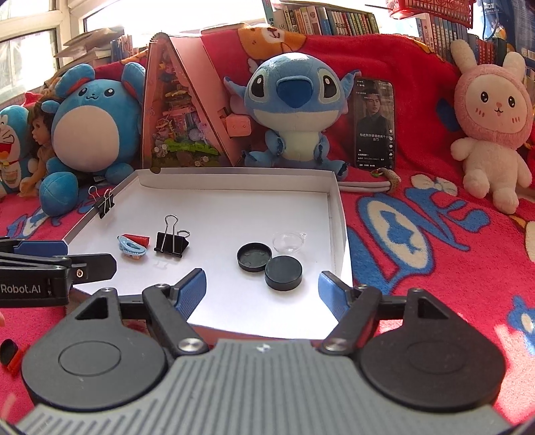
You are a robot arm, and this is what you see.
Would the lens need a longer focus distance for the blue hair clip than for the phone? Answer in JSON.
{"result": "no"}

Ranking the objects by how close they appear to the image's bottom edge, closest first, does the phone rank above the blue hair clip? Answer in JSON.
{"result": "no"}

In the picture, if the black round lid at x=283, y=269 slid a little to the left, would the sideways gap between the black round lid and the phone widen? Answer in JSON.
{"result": "yes"}

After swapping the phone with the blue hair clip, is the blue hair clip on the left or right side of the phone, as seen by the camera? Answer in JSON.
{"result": "right"}

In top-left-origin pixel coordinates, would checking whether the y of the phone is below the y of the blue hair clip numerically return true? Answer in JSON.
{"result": "yes"}

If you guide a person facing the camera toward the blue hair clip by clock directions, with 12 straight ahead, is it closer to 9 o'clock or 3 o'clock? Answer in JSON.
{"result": "3 o'clock"}

